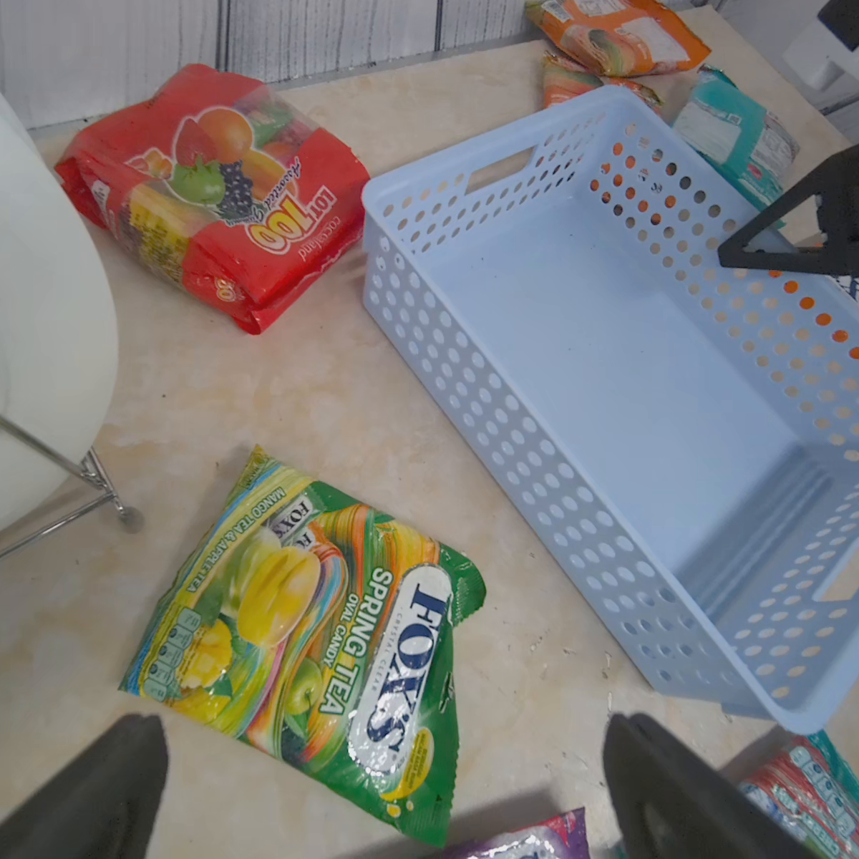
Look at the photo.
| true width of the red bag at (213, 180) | 16.1 cm |
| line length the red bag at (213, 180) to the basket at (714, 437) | 37.9 cm |
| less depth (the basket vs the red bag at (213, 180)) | The red bag |
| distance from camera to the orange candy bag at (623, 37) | 47.5 cm |
